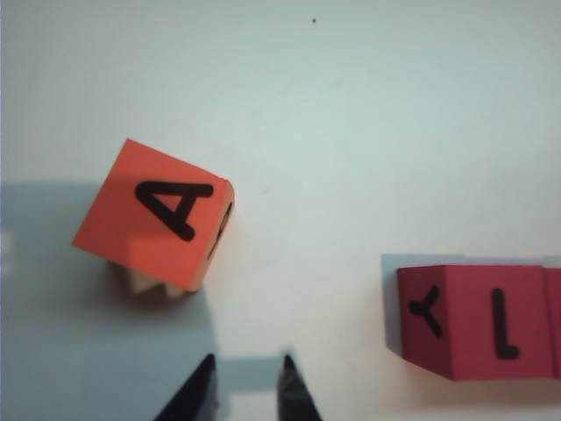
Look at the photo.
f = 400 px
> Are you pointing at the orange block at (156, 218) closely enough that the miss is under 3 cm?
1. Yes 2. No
2. No
